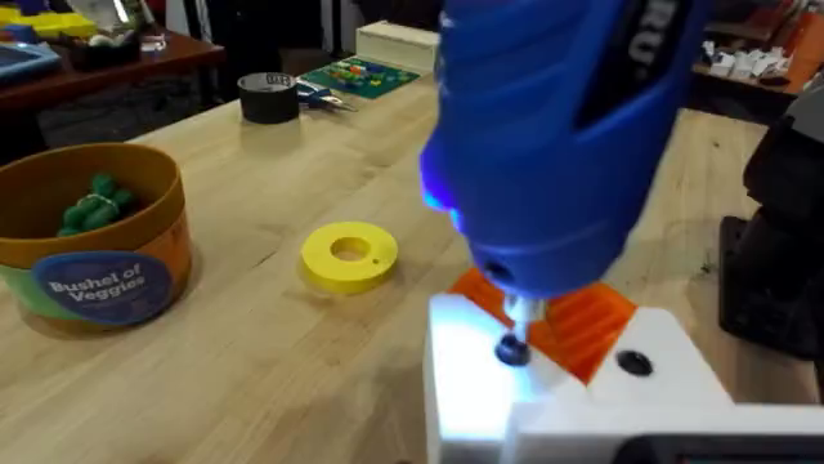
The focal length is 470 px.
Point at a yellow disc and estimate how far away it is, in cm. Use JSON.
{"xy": [350, 249], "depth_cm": 45.0}
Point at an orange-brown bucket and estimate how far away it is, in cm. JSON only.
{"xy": [101, 277], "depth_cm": 31.6}
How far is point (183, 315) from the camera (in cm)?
37.7
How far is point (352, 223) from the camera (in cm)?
46.5
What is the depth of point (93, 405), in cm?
30.8
